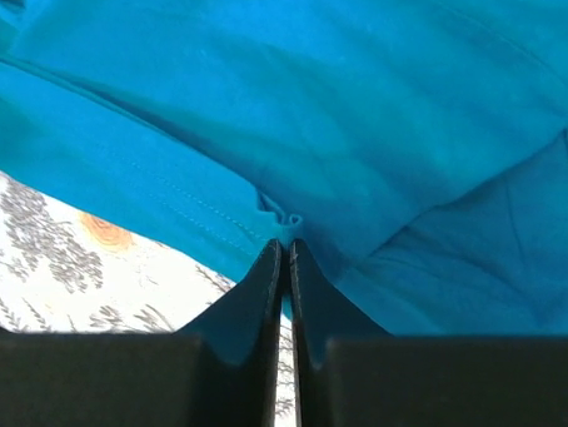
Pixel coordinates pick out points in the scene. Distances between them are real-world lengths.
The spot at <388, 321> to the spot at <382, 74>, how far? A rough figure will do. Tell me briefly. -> 85 mm
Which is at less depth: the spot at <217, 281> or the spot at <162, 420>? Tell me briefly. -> The closer one is the spot at <162, 420>.
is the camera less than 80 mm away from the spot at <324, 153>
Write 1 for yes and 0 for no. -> 0
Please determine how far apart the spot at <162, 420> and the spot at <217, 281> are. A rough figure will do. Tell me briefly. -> Close to 195 mm.
